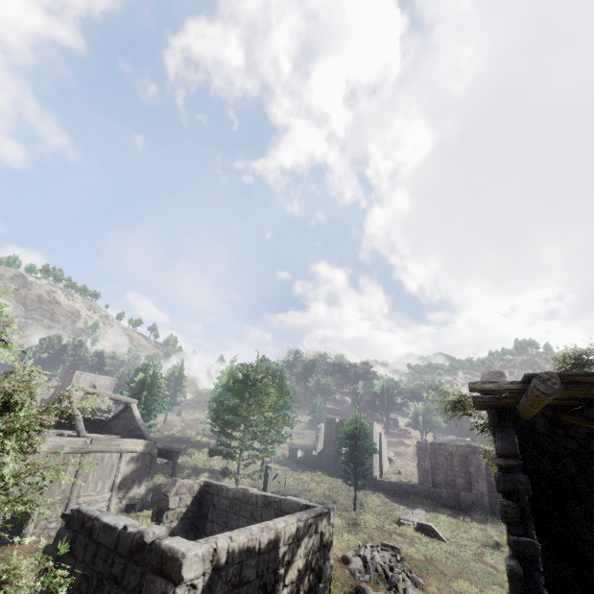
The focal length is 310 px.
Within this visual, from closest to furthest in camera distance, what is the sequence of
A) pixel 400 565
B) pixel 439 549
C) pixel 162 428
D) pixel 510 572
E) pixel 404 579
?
pixel 510 572 → pixel 404 579 → pixel 400 565 → pixel 439 549 → pixel 162 428

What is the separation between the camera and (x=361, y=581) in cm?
1497

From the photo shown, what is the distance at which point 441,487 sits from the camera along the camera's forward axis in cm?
3190

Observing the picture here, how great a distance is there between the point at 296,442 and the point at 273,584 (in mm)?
49289

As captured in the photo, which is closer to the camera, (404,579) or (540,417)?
(540,417)

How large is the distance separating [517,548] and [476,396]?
2.48 m

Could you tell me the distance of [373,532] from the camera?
21.3 meters

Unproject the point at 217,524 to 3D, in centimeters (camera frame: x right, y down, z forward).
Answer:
(-292, 838, 1128)

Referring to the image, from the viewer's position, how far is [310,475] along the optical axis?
110ft

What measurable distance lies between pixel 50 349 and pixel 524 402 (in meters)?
92.9

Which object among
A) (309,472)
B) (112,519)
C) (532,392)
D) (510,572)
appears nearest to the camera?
(532,392)

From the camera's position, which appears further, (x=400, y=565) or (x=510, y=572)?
(x=400, y=565)

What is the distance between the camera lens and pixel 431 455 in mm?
33388

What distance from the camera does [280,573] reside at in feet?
23.8

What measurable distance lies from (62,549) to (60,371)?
291ft

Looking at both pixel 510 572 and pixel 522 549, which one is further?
pixel 522 549

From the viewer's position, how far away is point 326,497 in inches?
1086

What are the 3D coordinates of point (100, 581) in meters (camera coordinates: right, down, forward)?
(-3.84, 5.56, 6.01)

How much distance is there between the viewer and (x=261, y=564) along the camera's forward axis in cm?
678

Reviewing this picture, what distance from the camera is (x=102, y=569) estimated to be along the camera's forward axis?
20.0 feet

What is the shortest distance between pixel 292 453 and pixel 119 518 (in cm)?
3592

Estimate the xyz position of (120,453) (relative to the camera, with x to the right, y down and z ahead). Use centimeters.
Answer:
(-1159, 1031, 2020)

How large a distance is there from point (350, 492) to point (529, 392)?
102ft
